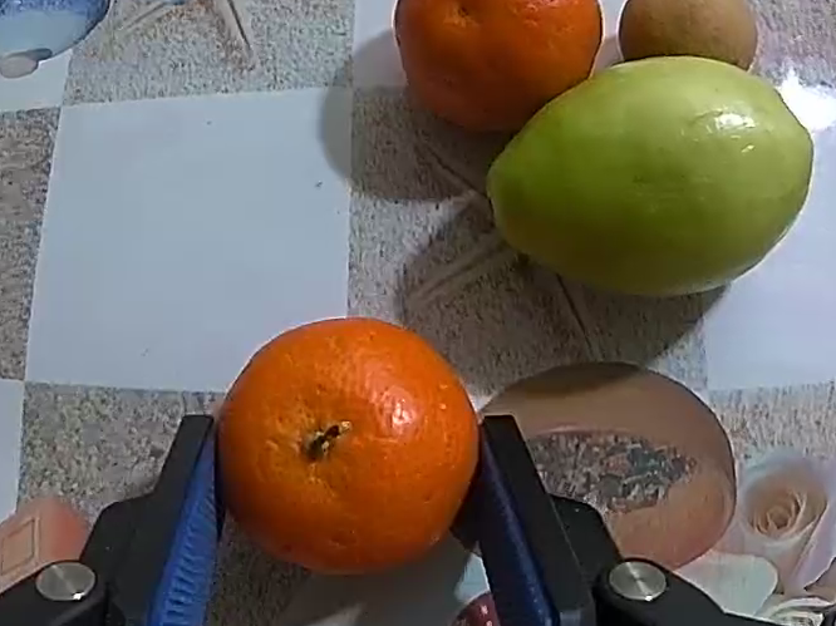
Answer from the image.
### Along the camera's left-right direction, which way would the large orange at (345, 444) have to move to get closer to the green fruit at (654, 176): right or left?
right

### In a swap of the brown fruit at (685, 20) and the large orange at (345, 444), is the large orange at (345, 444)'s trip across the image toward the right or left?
right

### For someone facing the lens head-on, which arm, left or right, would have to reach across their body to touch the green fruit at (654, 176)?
right

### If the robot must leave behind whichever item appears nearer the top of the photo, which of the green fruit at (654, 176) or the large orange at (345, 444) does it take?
the large orange

